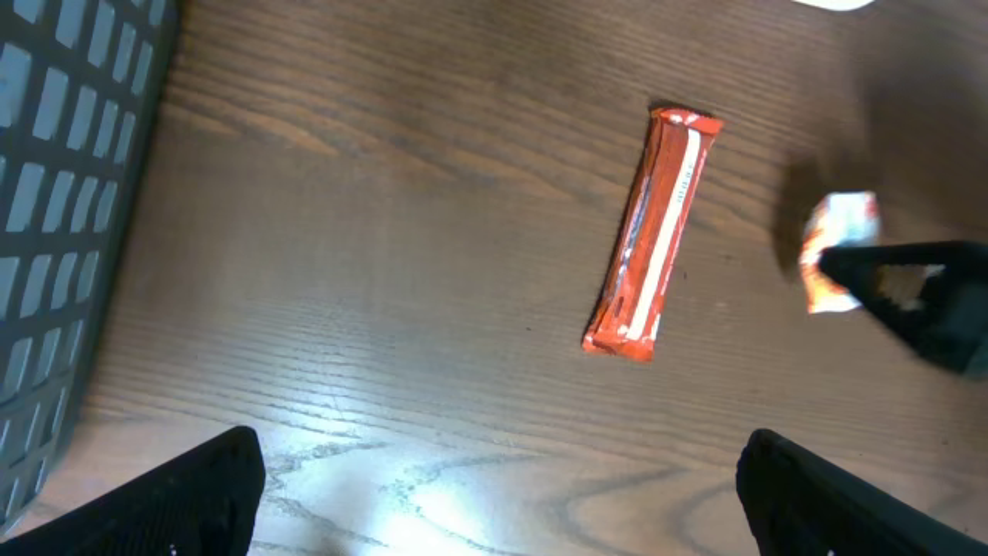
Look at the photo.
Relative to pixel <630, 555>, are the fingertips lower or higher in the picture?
higher
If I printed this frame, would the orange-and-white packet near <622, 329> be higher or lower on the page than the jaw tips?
higher
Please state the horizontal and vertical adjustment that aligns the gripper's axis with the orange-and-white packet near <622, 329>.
right: 3.5 inches, then down: 4.4 inches
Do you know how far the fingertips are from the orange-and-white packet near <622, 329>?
approx 10.6 inches
